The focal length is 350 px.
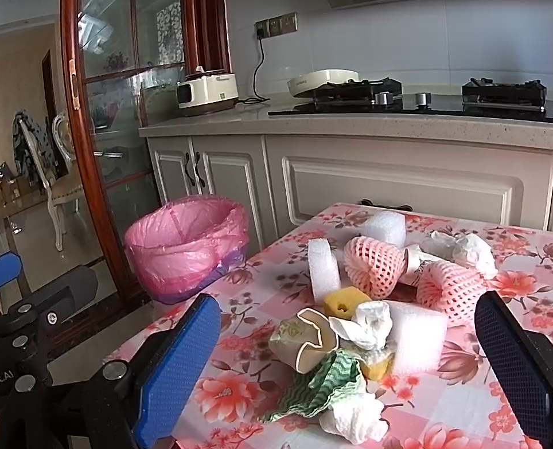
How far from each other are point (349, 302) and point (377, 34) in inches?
45.07

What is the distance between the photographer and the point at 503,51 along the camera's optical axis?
885 millimetres

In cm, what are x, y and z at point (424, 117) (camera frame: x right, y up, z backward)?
(29.1, 21.6, -64.2)

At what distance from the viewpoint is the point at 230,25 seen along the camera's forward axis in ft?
5.499

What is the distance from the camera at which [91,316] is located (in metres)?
1.617

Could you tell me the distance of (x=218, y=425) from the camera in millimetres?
329

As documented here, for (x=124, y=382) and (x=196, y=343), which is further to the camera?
(x=196, y=343)

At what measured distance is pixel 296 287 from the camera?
21.42 inches

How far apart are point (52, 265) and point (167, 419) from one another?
2.774 m

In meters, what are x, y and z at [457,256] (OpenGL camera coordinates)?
(0.247, -0.046, -0.442)

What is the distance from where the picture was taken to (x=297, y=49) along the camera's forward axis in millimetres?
1453

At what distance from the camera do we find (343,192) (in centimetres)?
86.8

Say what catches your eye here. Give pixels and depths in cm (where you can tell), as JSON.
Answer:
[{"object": "yellow sponge", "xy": [346, 302]}, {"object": "crushed paper cup", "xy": [304, 338], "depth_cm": 37.3}, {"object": "green rag", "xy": [324, 385], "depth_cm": 27.9}, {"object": "pink liner", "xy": [186, 241]}]

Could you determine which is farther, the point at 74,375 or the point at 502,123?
the point at 74,375

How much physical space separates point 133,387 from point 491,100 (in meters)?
0.900

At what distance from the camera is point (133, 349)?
0.458 m

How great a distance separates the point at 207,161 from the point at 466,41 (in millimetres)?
994

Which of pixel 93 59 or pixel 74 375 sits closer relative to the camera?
pixel 74 375
